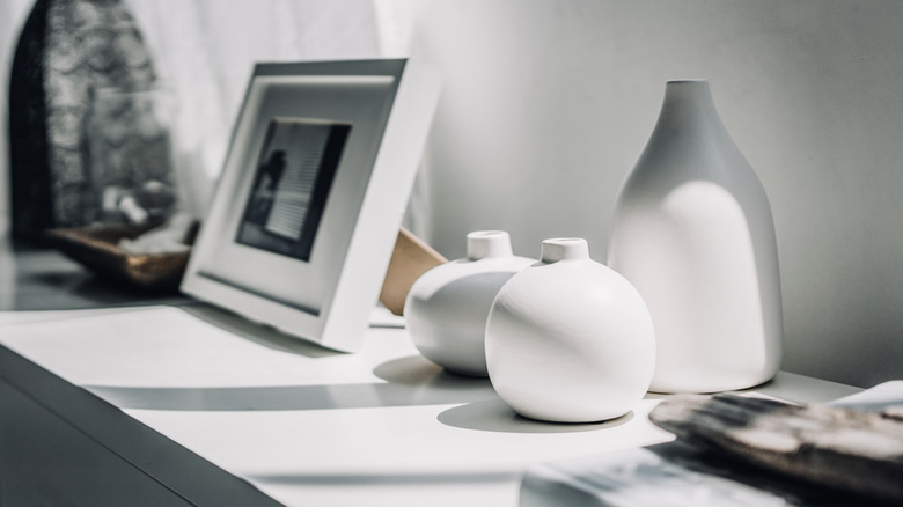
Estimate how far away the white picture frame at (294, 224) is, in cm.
100.9
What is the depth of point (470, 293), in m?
0.78
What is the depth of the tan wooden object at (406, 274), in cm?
98.9
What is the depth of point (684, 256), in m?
0.68
